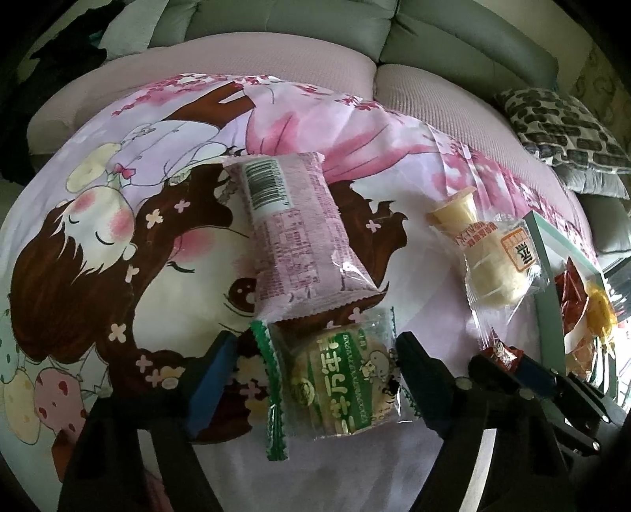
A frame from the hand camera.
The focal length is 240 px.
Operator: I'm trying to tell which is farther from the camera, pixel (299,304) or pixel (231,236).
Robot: pixel (231,236)
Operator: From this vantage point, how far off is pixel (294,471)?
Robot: 8.6cm
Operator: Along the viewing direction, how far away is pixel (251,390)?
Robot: 10.2cm
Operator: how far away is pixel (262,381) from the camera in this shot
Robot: 10.5cm
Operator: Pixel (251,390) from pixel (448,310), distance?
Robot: 12.5cm
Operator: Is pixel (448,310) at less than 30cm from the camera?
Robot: yes
